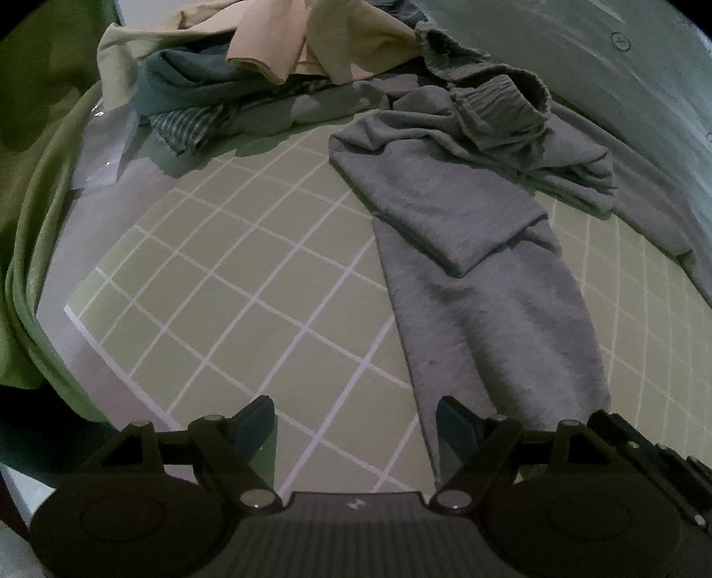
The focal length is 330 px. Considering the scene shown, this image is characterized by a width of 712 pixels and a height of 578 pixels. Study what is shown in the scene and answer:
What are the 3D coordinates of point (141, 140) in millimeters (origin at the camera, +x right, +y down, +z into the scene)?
(-244, -204, 267)

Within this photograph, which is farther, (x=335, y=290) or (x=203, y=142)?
(x=203, y=142)

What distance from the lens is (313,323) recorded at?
0.601 feet

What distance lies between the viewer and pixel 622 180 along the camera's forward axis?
0.952 ft

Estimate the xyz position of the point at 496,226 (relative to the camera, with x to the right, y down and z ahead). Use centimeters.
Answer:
(9.5, -6.7, 20.8)

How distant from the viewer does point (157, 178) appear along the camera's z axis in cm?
23.9

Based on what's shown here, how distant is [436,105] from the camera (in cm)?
23.5

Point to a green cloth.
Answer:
(31, 214)

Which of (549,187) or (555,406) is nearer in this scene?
(555,406)

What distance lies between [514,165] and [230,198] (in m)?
0.239

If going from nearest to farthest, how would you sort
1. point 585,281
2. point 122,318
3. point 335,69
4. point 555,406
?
point 555,406 → point 122,318 → point 585,281 → point 335,69

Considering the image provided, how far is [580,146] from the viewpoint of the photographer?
0.225m

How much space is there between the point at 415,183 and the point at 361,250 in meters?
0.076

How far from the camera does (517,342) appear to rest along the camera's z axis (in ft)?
0.549

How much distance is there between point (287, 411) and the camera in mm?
161

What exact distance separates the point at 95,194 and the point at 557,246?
41.4 centimetres

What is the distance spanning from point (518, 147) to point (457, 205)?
0.311ft

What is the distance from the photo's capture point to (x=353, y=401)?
0.542ft

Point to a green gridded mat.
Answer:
(232, 303)
